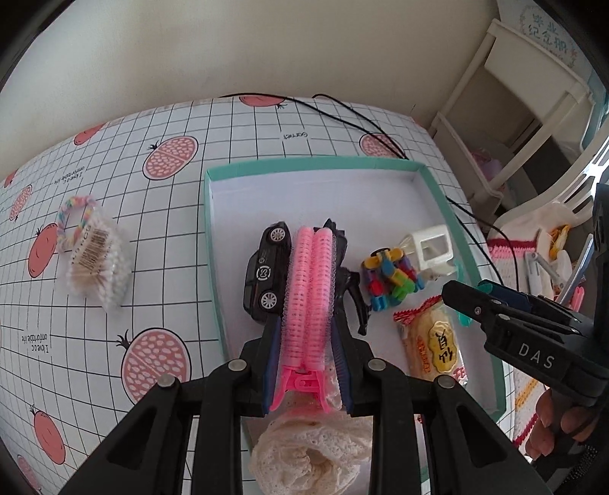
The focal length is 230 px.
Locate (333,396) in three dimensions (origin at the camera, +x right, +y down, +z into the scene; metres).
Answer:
(0.017, 0.080, 0.122)

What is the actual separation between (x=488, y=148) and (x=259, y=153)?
56.1 centimetres

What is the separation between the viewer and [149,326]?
0.497 feet

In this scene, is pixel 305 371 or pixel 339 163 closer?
pixel 305 371

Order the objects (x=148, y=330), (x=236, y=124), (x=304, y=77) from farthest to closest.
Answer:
(x=304, y=77) → (x=236, y=124) → (x=148, y=330)

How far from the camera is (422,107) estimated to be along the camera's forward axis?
0.34 meters

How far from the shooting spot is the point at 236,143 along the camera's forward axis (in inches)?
9.20

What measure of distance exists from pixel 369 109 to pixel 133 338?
1.406 feet

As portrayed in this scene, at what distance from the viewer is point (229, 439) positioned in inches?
1.82

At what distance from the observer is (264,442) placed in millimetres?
100

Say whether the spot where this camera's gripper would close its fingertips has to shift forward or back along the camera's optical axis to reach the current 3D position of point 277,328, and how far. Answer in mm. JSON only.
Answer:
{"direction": "back", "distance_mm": 26}

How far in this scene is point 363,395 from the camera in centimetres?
6.8

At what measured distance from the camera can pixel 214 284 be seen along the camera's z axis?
166 millimetres

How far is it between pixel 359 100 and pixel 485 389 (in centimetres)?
46.8

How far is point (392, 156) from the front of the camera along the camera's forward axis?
0.902ft

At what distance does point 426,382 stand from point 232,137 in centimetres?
28.3

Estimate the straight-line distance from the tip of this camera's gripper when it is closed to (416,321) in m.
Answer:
0.08

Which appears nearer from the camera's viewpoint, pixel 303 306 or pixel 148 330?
pixel 303 306

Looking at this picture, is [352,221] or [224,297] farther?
[352,221]

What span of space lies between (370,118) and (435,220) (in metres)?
0.19

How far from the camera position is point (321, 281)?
0.12 meters

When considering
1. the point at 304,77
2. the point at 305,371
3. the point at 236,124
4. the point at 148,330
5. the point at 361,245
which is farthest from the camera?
the point at 304,77

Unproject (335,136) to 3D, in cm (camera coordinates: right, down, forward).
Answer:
(4.1, -16.1, 26.7)

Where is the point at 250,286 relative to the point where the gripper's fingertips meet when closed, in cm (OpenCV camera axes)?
(-3.4, -1.9, 1.9)

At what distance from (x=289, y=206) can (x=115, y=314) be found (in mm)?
186

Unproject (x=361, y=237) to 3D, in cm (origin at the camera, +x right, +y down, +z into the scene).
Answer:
(5.3, -2.3, 21.3)

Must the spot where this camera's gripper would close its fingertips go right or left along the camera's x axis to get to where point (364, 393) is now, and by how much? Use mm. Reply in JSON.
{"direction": "right", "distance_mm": 21}
